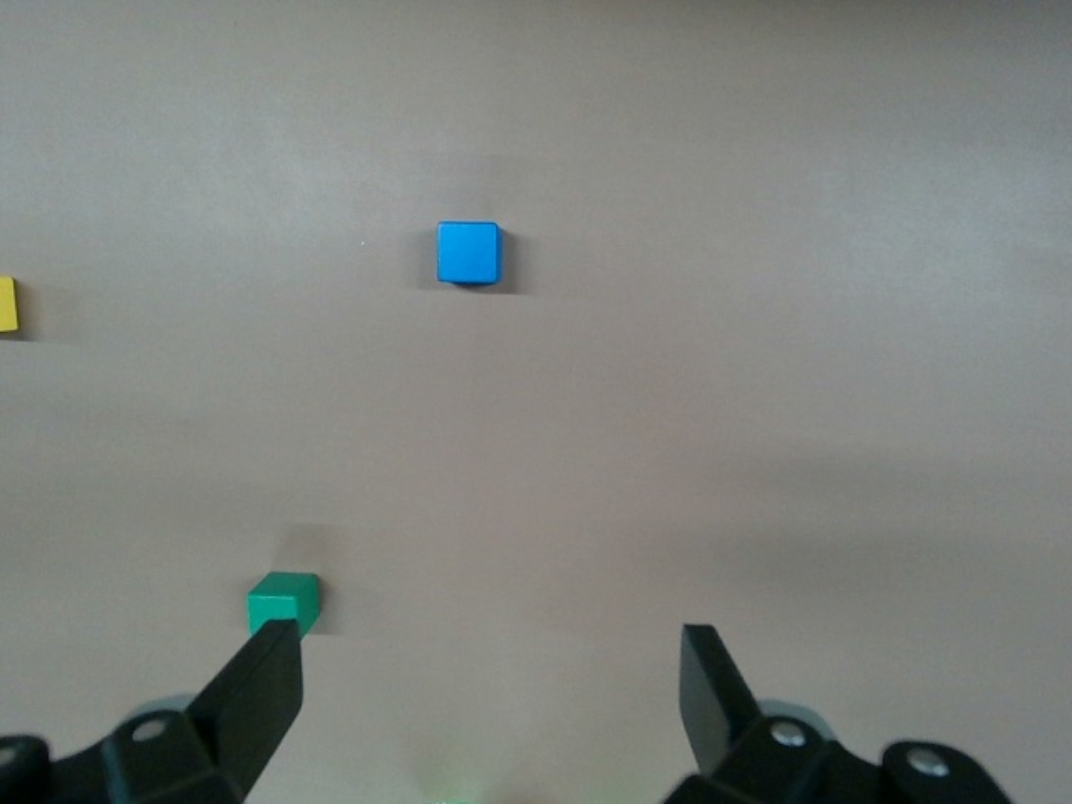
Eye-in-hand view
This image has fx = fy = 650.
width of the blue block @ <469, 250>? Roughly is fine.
2 inches.
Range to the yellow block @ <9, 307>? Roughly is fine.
24 inches.
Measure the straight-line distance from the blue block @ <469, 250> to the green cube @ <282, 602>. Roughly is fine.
15 inches.
